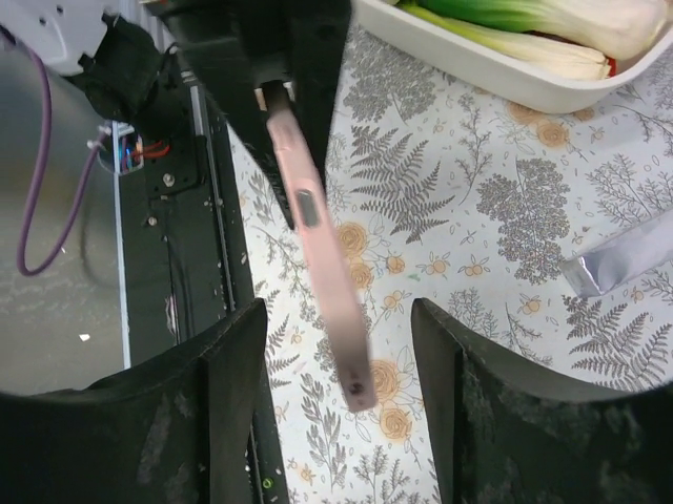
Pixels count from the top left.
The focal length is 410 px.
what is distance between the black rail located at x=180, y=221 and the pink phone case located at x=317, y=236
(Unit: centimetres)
40.0cm.

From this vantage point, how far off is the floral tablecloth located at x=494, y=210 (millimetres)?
417mm.

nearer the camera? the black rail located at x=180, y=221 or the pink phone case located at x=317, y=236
The pink phone case.

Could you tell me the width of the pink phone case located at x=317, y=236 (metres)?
0.011m.

